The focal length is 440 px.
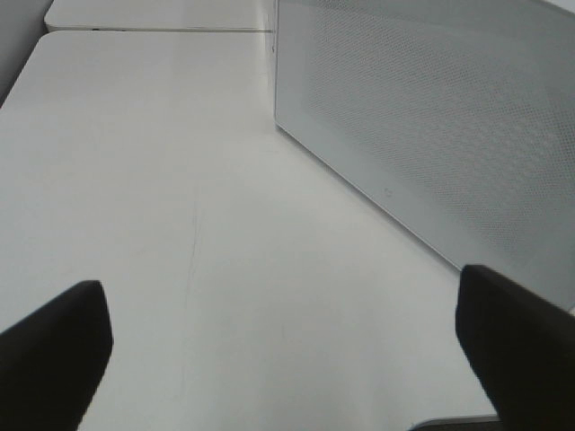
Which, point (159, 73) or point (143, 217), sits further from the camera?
point (159, 73)

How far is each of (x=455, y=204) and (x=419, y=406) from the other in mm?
165

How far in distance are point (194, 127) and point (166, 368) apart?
0.299 meters

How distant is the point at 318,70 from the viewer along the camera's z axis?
17.42 inches

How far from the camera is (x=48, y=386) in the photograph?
9.2 cm

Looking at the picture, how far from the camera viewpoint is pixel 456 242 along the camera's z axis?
0.404 metres

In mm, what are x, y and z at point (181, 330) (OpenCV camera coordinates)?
(-90, 116, 381)

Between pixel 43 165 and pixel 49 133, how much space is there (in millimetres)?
56

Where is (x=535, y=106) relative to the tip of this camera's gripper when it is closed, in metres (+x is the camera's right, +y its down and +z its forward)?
(0.160, -0.089, 0.167)

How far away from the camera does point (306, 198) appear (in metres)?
0.485

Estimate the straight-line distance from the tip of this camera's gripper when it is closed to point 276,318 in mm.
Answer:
281

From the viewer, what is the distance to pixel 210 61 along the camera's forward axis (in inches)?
25.78

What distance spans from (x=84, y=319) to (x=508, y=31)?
287 millimetres

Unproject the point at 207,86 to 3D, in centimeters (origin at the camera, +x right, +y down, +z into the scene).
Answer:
(-10.9, -15.1, 61.3)

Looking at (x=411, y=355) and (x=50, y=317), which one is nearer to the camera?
(x=50, y=317)

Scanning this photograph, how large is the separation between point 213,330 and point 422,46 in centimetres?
28.5

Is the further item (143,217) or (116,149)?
(116,149)

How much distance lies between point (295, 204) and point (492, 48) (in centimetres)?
24.8

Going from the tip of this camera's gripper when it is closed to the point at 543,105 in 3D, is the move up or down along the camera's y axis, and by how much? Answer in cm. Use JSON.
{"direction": "up", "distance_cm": 8.9}

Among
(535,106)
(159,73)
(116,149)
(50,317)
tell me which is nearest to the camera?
(50,317)

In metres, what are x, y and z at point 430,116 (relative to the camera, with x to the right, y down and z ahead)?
(0.116, -0.064, 0.358)

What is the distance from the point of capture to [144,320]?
1.269 ft

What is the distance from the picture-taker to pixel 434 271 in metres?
0.429

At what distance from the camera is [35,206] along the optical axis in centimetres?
46.5

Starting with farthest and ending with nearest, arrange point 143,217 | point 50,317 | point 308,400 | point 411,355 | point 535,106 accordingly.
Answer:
point 143,217 → point 411,355 → point 308,400 → point 535,106 → point 50,317

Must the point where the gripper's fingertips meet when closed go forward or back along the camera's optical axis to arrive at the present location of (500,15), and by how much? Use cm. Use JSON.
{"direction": "forward", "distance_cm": 15.8}

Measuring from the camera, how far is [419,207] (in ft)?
1.380
